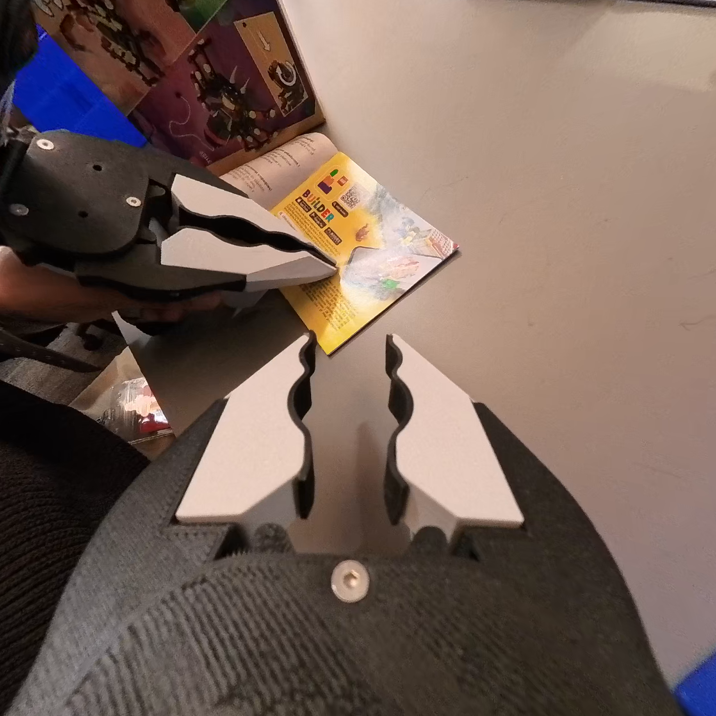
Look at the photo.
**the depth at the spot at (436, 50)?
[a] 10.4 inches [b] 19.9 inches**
[a]

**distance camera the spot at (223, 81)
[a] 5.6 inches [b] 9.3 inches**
[b]

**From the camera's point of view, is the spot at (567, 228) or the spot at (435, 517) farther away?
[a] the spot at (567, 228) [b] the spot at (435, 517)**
[a]

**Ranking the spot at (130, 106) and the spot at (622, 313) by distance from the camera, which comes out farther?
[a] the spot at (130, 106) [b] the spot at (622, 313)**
[a]

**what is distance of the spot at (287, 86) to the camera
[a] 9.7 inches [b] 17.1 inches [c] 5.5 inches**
[a]

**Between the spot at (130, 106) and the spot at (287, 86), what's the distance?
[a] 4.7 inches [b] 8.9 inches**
[a]

